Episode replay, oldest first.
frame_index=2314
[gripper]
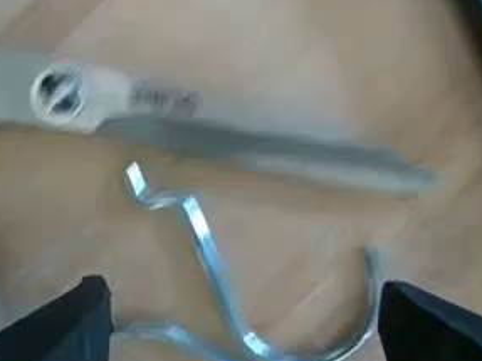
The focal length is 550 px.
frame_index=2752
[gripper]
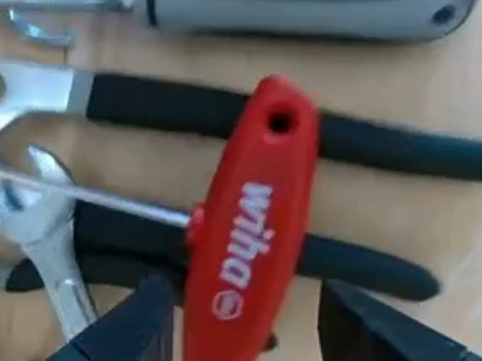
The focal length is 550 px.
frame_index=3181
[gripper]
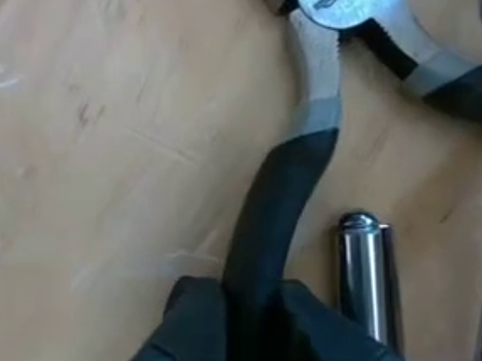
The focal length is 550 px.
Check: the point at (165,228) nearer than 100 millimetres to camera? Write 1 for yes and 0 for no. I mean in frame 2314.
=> 0
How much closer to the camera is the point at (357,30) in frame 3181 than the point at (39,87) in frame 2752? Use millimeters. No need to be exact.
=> 42 millimetres.
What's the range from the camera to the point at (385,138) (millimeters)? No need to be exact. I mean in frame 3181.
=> 109 millimetres.
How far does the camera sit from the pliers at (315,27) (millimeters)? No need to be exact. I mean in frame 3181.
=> 104 millimetres.
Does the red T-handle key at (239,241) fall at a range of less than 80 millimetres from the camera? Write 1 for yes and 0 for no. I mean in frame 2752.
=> 0
